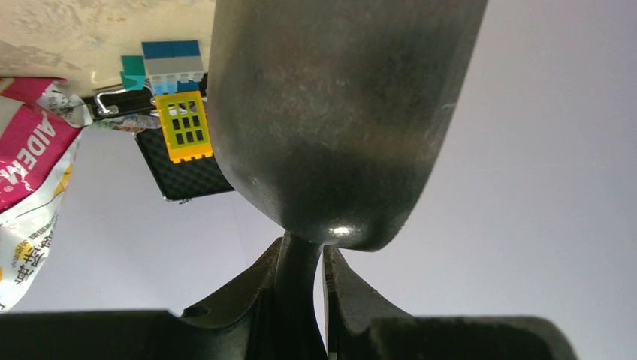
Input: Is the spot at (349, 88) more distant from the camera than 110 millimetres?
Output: no
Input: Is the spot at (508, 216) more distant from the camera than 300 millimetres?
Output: yes
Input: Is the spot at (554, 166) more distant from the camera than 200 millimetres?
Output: yes
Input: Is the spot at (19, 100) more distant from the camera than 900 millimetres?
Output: no
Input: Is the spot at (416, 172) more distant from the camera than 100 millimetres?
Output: no
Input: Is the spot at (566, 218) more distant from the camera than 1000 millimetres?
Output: no
